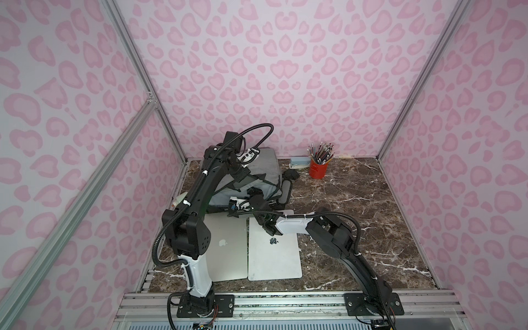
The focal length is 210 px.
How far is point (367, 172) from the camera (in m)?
1.16
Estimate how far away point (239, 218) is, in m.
0.96
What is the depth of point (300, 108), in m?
1.03
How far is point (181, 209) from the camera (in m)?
0.50
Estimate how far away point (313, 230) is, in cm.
57.9
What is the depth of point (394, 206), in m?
1.02
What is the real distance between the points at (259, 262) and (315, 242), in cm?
25.5
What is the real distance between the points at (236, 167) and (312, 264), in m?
0.51
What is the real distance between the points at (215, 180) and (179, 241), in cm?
17.8
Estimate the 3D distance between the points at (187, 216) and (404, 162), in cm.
107.2
